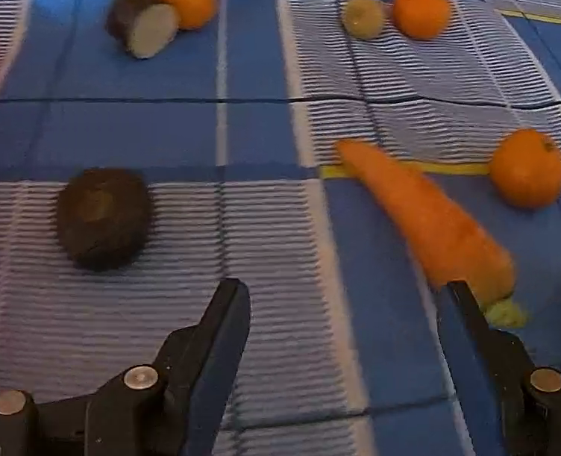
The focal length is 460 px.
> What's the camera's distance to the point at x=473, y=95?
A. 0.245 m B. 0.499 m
A. 0.245 m
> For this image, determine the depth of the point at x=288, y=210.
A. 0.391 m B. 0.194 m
B. 0.194 m
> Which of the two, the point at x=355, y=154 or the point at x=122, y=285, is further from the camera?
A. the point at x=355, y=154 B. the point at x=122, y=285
A. the point at x=355, y=154
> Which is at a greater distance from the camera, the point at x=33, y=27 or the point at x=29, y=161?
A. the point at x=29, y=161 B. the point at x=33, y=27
B. the point at x=33, y=27
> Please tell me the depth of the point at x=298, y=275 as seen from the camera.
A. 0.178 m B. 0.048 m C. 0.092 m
A. 0.178 m
